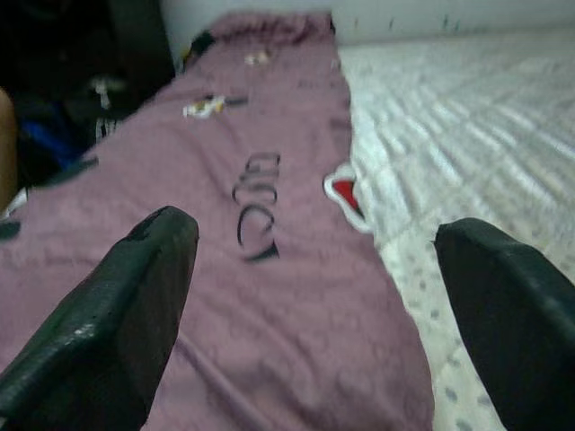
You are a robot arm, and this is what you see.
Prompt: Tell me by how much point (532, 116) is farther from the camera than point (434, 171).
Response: 12.1 cm

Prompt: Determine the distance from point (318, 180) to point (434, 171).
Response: 16.4 cm

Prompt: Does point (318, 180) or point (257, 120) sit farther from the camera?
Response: Point (257, 120)

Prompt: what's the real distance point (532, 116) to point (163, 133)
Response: 57.7 cm

